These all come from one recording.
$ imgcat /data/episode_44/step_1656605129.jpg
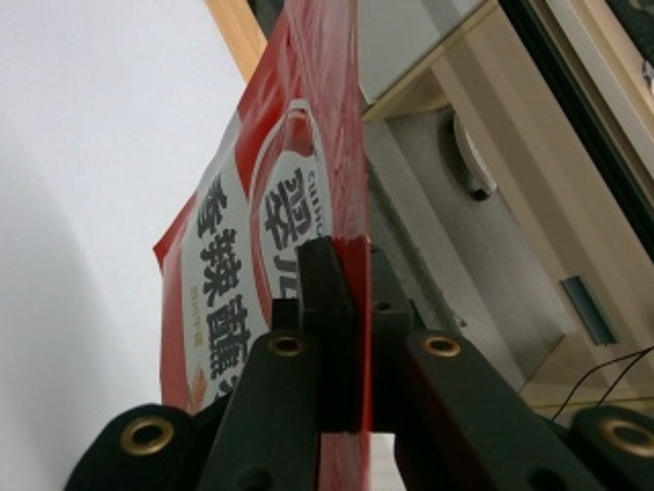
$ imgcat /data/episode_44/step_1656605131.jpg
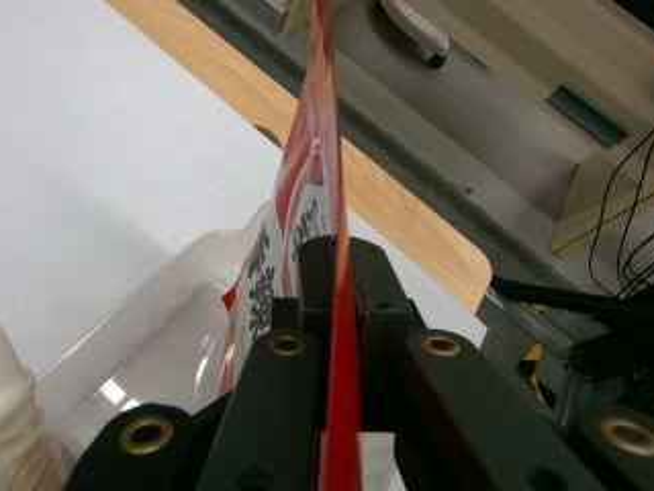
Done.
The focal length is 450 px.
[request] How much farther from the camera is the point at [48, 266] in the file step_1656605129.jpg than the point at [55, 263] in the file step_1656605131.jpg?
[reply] 4.8cm
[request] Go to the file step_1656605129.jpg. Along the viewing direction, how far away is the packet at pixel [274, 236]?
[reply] 15.0cm
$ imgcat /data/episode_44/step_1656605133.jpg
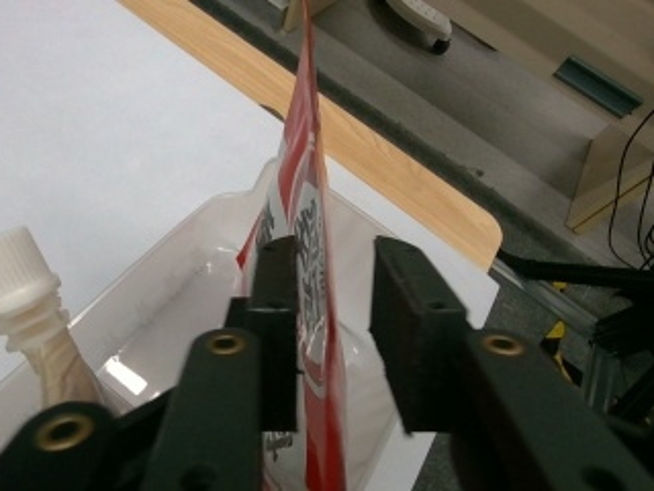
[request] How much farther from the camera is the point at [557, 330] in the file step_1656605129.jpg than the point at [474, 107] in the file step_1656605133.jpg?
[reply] 26.0cm
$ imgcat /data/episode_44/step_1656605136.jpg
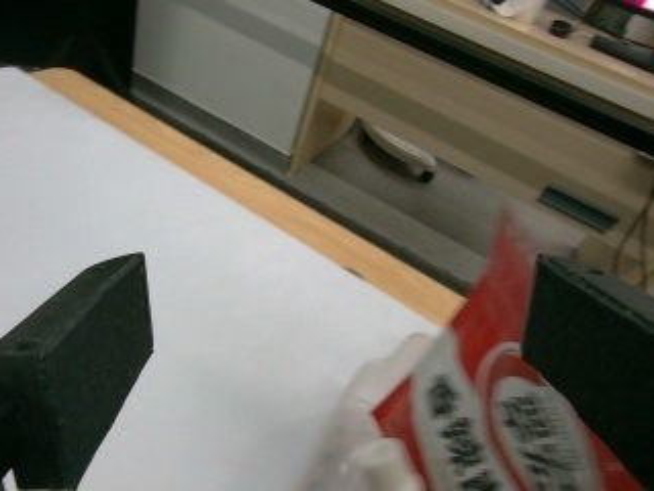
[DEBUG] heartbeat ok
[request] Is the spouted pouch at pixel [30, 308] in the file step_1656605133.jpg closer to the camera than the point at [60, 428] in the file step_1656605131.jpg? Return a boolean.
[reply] true
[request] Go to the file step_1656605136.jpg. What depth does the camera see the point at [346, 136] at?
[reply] 205.4cm
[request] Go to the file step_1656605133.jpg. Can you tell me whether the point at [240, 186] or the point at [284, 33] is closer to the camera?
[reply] the point at [240, 186]
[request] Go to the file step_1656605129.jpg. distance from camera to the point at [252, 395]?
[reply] 6.0cm
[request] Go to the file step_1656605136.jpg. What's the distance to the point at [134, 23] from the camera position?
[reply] 139.6cm
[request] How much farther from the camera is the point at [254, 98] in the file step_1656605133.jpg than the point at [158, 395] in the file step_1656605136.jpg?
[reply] 10.8cm
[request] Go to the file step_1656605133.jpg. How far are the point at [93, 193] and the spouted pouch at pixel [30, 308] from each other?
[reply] 22.2cm
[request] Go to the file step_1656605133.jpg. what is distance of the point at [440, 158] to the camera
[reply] 142.1cm
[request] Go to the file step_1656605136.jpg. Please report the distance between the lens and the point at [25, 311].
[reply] 32.8cm
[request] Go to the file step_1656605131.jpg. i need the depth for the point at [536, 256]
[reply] 142.1cm
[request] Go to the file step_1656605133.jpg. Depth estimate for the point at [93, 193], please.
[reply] 29.5cm
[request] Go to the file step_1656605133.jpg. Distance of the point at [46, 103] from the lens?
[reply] 31.9cm
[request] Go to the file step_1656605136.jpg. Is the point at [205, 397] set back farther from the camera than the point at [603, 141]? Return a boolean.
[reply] false
